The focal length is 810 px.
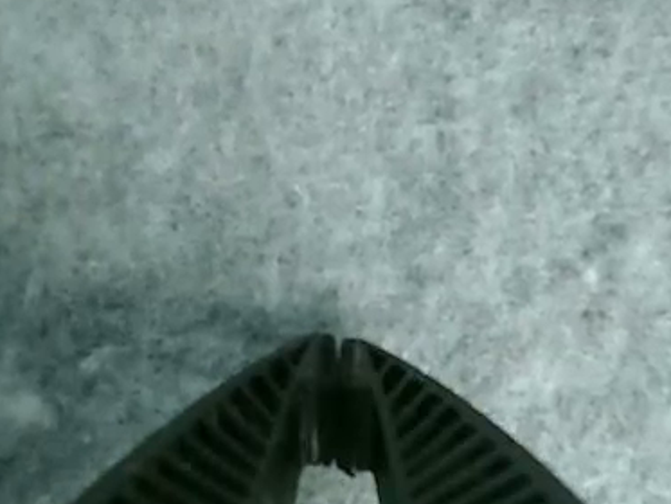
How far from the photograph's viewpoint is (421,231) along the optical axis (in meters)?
0.12

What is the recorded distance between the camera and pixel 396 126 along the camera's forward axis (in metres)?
0.13

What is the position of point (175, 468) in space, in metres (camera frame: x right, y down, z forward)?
(-0.018, 0.024, 0.094)

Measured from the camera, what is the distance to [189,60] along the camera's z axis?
12.5 centimetres

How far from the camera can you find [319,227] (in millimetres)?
125

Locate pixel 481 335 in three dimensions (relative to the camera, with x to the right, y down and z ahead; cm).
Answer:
(2.3, 1.3, 12.5)

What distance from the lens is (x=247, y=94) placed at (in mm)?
125

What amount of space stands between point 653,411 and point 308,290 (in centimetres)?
5.7

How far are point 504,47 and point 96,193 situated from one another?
6.7cm

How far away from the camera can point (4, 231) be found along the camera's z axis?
0.405 feet

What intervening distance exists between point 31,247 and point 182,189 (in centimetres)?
2.3

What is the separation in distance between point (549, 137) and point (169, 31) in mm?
62

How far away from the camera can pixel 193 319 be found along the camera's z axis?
12.4cm

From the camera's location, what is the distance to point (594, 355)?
12.5 centimetres

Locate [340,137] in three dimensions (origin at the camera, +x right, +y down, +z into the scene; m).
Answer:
(0.001, -0.018, 0.125)

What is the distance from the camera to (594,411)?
0.12 meters

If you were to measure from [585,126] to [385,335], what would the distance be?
0.151ft
